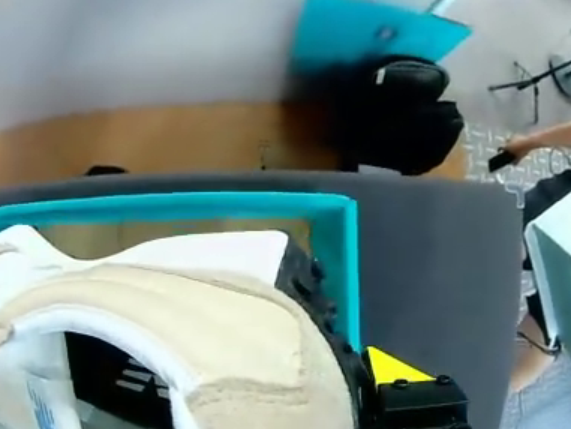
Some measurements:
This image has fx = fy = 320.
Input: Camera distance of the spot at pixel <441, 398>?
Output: About 6.9 centimeters.
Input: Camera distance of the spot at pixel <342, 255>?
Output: About 21.4 centimeters.
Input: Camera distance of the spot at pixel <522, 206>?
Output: About 37.9 centimeters.
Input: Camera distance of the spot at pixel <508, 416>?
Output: About 115.9 centimeters.
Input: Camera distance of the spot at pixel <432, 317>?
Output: About 35.4 centimeters.
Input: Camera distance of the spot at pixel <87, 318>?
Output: About 6.8 centimeters.
